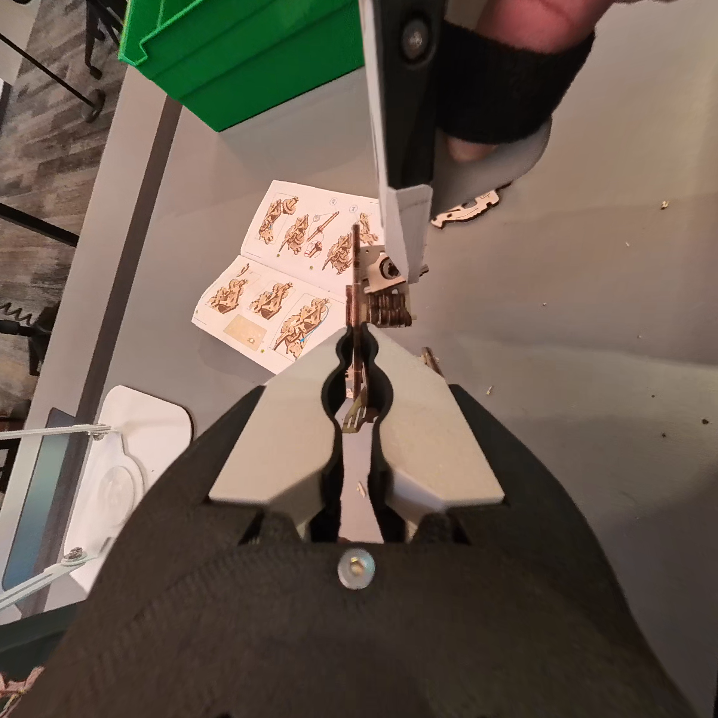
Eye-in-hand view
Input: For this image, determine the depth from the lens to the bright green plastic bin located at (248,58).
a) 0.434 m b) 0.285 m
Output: b
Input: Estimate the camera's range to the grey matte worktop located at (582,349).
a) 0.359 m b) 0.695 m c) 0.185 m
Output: c
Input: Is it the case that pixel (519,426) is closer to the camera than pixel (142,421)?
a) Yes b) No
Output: a
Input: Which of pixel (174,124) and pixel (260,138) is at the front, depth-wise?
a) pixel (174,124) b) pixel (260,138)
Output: b
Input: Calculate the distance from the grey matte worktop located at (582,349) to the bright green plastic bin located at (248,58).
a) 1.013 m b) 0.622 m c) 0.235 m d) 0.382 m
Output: d
